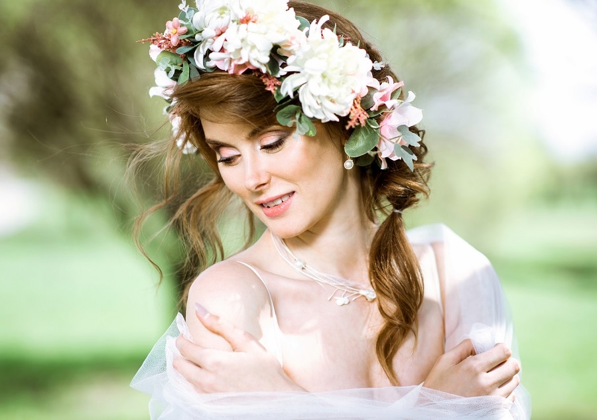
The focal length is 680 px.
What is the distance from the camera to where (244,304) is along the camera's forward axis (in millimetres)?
2193

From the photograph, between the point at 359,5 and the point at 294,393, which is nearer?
the point at 294,393

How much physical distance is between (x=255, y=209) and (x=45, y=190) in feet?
50.9

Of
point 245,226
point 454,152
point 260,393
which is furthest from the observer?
point 454,152

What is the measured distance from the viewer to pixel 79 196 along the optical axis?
5.94 meters

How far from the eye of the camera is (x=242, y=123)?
2.20 meters

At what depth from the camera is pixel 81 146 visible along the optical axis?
5801 millimetres

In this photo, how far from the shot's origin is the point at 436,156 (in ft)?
24.2

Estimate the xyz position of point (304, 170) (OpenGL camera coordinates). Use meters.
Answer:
(0.02, 0.13, -2.29)

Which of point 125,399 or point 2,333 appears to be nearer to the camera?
point 125,399

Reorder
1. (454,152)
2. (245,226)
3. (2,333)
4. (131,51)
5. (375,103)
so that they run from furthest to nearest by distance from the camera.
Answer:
1. (2,333)
2. (454,152)
3. (131,51)
4. (245,226)
5. (375,103)

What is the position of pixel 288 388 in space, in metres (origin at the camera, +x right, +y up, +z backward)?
(-0.03, -0.55, -2.09)

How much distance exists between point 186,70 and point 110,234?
14.8 metres

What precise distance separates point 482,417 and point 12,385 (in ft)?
25.8

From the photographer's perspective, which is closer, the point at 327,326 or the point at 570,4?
the point at 327,326

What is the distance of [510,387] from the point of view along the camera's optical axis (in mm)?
2271

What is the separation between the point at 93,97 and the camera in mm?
5586

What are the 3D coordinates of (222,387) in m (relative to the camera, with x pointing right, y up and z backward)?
(-0.23, -0.54, -2.05)

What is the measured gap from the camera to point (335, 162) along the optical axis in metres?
2.44

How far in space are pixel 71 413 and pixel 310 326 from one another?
653cm

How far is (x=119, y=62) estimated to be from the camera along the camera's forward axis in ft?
17.6

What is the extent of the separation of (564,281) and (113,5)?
39.1 feet

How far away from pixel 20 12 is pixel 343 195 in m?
4.13
